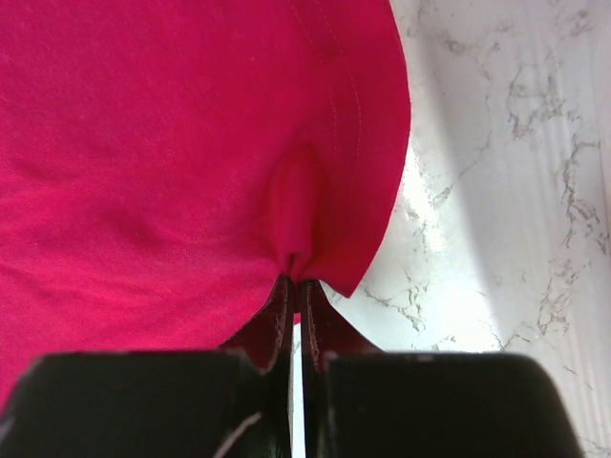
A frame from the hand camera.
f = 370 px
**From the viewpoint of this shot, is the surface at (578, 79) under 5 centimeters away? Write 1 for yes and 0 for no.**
0

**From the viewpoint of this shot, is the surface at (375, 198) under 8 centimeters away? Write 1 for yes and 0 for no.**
0

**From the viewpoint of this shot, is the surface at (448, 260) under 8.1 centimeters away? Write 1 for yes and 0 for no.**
0

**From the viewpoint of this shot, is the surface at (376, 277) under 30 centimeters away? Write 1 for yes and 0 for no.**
1

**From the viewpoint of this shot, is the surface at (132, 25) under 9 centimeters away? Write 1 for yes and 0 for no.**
0

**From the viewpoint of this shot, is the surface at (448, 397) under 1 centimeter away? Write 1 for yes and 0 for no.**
0

